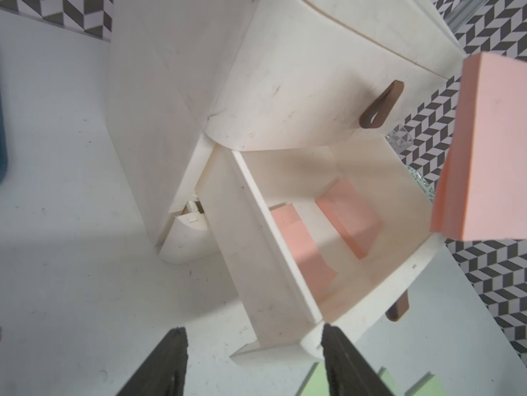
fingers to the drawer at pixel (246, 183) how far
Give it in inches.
2.9 inches.

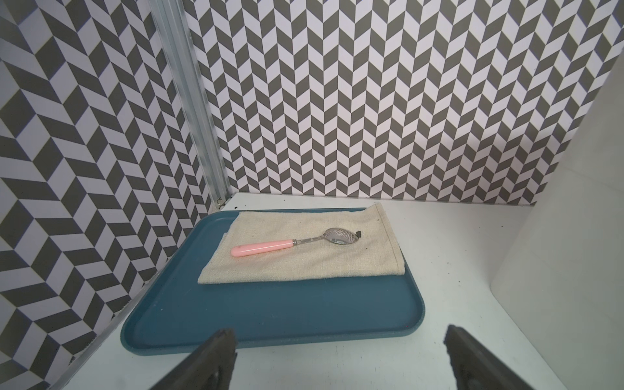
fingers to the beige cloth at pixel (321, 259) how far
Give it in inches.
7.9 inches.

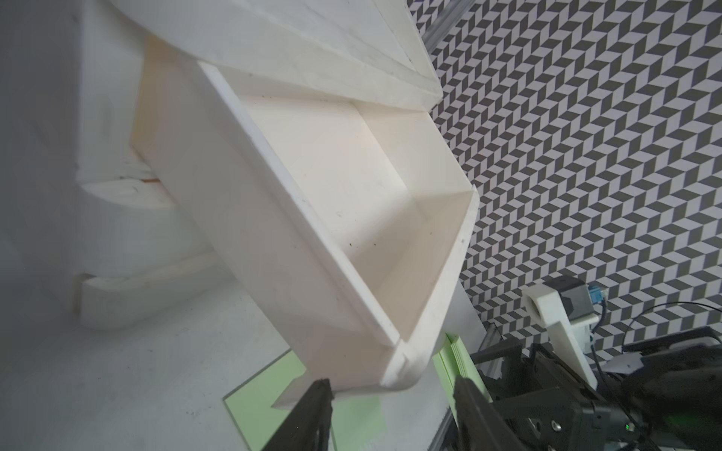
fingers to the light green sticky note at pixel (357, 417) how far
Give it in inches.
10.7 inches.

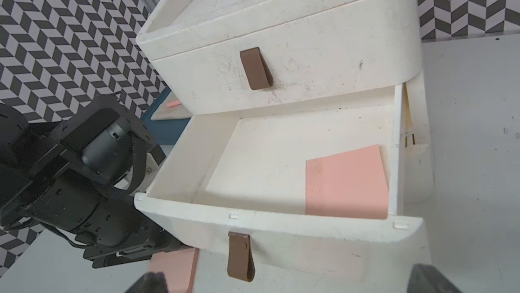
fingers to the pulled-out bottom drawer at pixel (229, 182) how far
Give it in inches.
9.5 inches.

